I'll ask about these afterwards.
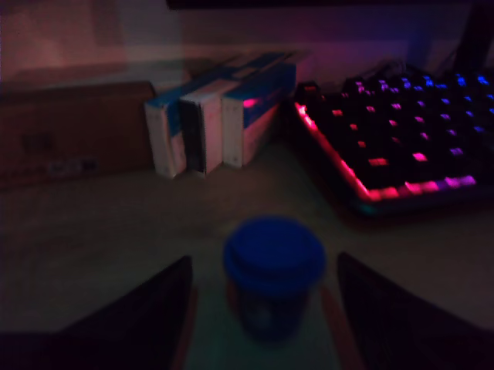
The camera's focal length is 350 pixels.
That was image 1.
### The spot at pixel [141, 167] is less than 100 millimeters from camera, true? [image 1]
Nope

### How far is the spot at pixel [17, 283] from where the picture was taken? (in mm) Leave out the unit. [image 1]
162

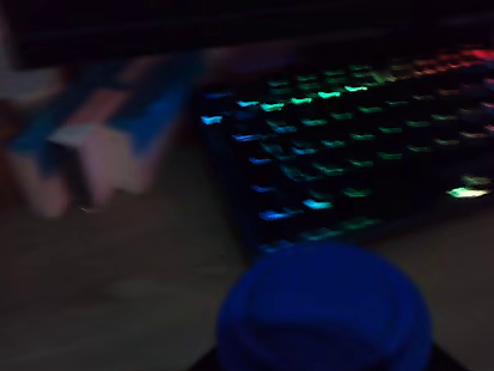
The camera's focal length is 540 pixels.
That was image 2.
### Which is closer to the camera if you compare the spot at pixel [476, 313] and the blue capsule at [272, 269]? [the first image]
blue capsule at [272, 269]

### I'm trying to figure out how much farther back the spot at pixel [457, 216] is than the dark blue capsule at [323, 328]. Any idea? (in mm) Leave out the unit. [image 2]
241

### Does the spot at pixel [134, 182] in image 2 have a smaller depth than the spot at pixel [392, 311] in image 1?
Nope

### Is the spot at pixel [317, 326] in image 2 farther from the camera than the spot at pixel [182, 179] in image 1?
Nope

